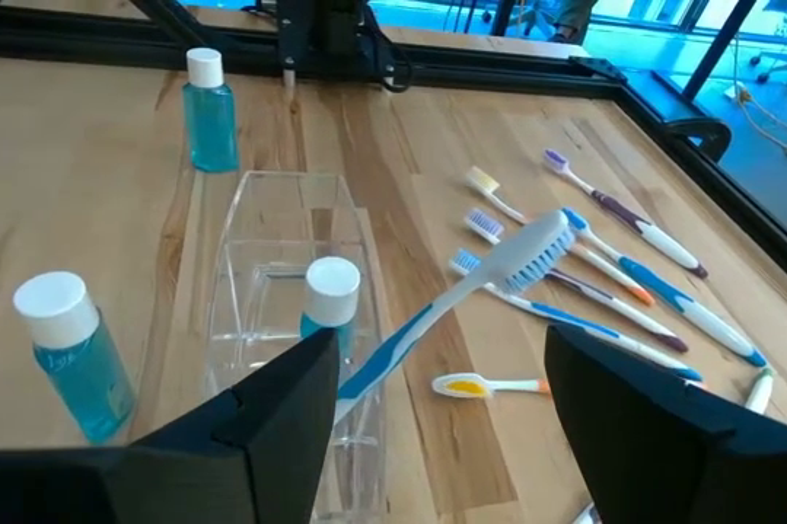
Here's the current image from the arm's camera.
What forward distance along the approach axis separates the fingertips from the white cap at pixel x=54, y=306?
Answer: Roughly 5.6 centimetres.
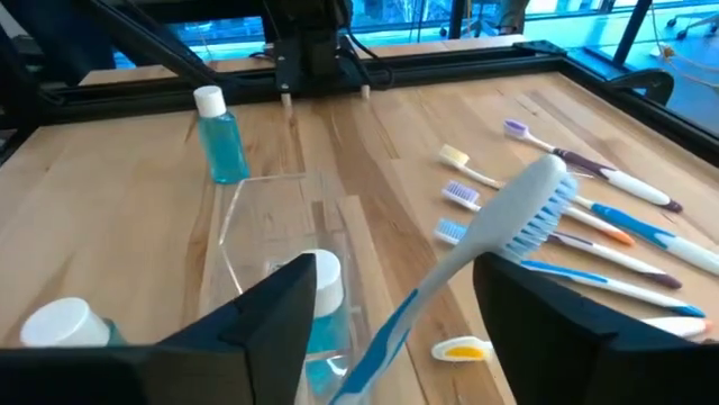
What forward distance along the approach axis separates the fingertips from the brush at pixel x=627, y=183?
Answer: Roughly 22.4 centimetres.
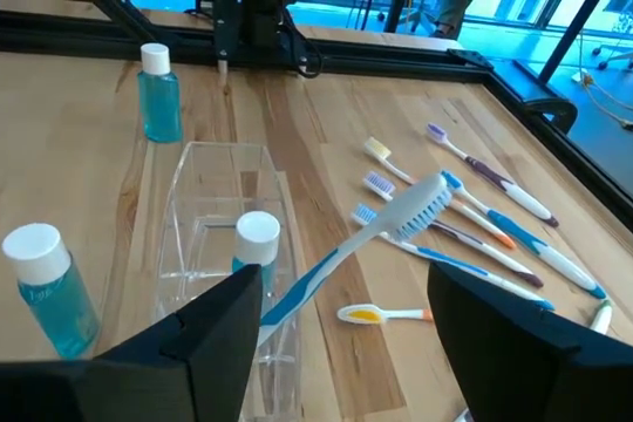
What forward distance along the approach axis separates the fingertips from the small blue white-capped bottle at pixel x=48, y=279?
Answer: Roughly 6.0 centimetres.
